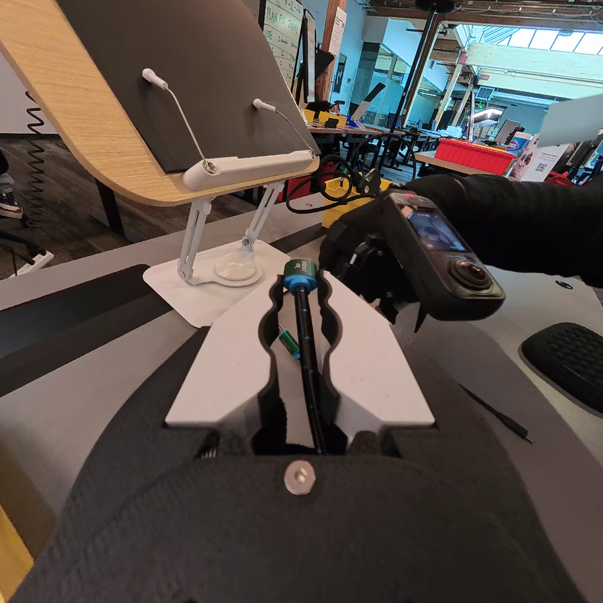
Depth-wise, the wooden board near (98, 124) or the grey desk near (81, 385): which comes first?

wooden board

Ranking the green plug near (299, 268) and the black glove near (352, 238) by distance from the camera, which comes out farther?

black glove

Tell me the distance from the viewpoint to the white stand near (209, 261). Answer in centimetres. A rough figure will do. Number only.

42

What is the depth value of the point at (160, 22)? Answer in centimetres. A rough figure will do. Number only.

24

Find the distance between the point at (103, 309) and the camera. Answer in centimetres. A rough figure will do. Number only.

31

Judging from the image, how far is the grey desk near (81, 385) from the green plug near (299, 268)? Answer in centimetres. A rough figure will do. Number only.

24

